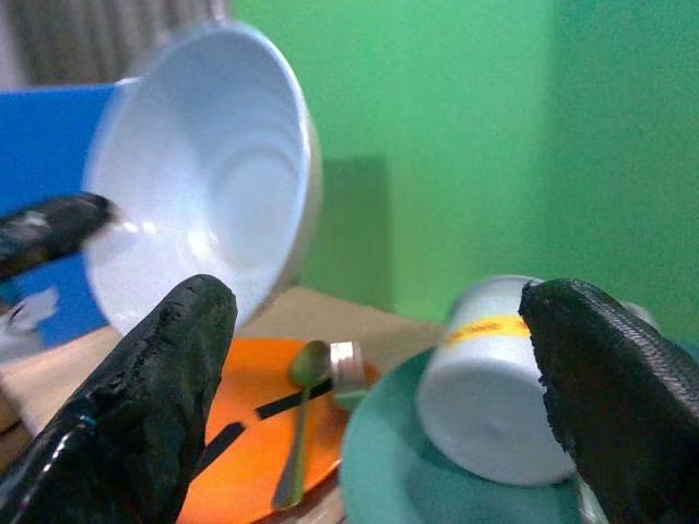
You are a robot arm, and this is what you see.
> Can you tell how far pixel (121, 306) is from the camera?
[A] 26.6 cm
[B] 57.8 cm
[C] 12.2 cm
A
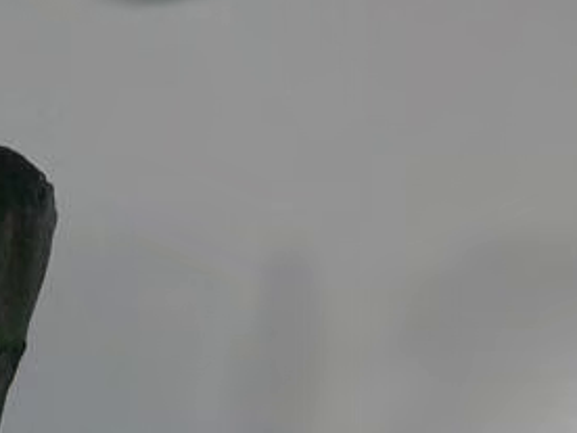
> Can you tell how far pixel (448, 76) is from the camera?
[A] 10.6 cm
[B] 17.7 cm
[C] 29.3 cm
C
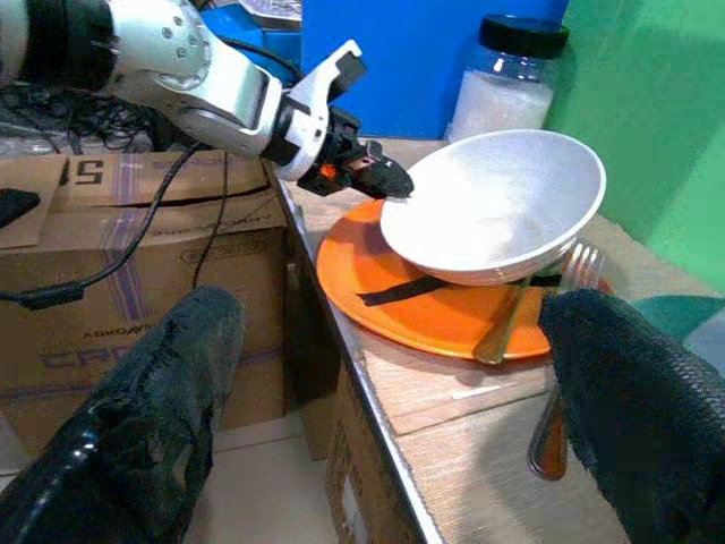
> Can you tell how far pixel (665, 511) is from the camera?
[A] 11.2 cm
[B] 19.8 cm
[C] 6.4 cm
C
